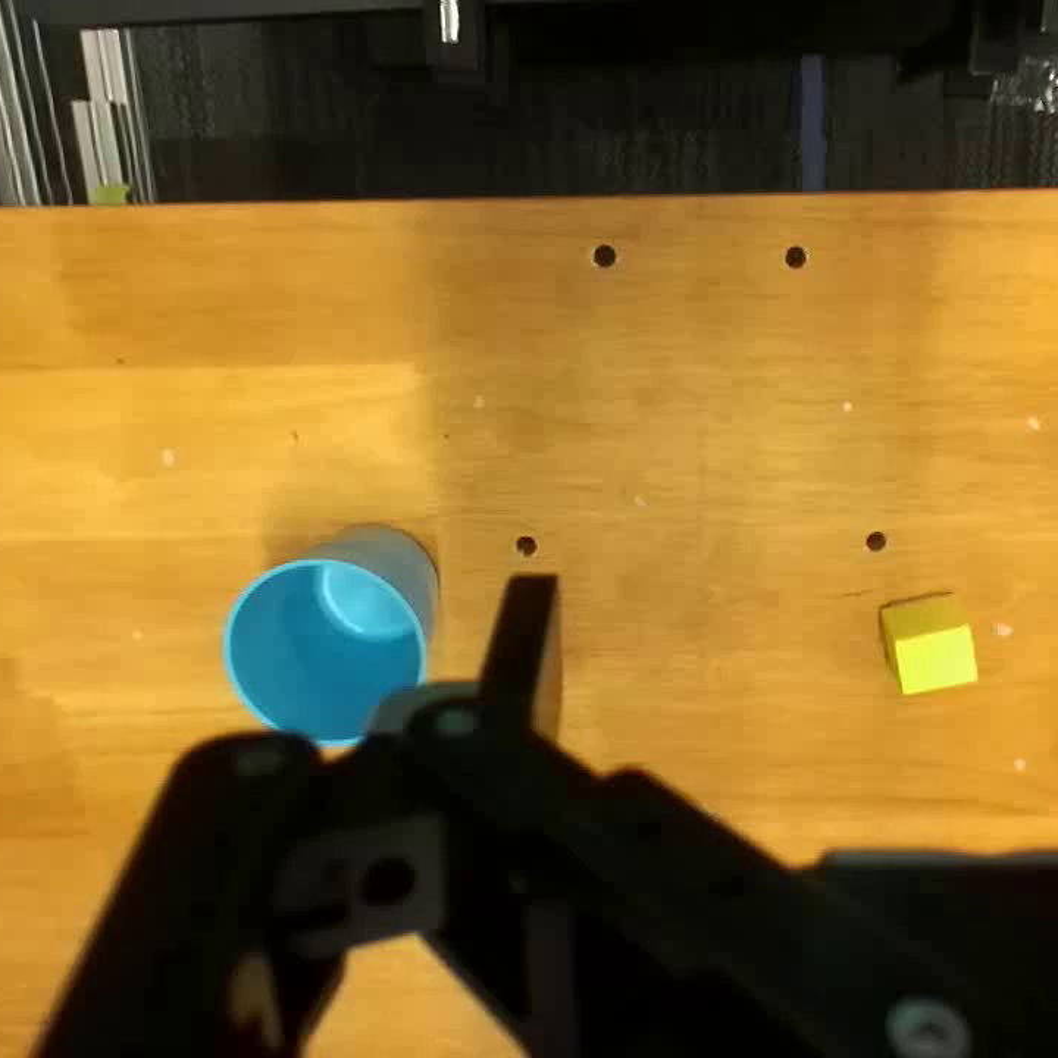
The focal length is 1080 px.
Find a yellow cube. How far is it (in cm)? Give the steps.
Location: (926, 622)
Edges: (920, 598), (936, 687)
Span in pixels = sqrt((936 - 920)^2 + (687 - 598)^2) = 90 px
Real span ≈ 4.1 cm
Depth = focal length * real span / span in pixels = 1080 * 4.1 / 90 = 49.2 cm
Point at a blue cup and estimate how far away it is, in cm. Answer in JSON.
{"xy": [331, 619], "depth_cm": 50.6}
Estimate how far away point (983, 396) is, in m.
0.478
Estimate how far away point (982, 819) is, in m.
0.530
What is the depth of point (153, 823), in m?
0.097
